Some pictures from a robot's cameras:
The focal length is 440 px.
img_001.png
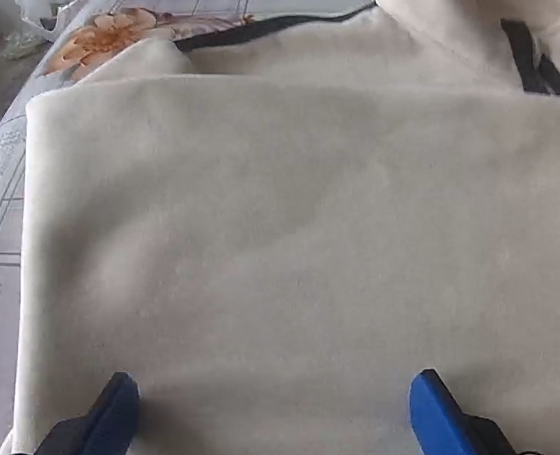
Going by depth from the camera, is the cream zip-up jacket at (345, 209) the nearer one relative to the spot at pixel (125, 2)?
Yes
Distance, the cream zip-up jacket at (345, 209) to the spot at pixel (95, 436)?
10 cm
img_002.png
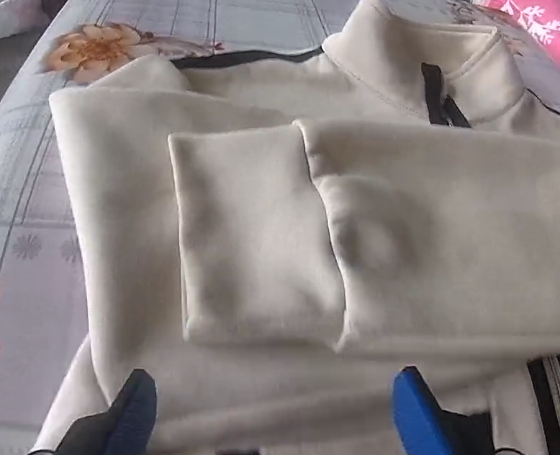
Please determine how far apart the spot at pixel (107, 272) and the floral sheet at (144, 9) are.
28 cm
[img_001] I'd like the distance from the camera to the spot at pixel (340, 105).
17 cm
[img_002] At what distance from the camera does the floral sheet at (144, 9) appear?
34 cm
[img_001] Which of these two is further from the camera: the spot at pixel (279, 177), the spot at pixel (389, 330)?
The spot at pixel (279, 177)
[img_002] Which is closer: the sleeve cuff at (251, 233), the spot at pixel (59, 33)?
The sleeve cuff at (251, 233)
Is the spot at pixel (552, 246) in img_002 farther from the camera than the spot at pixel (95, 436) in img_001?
Yes
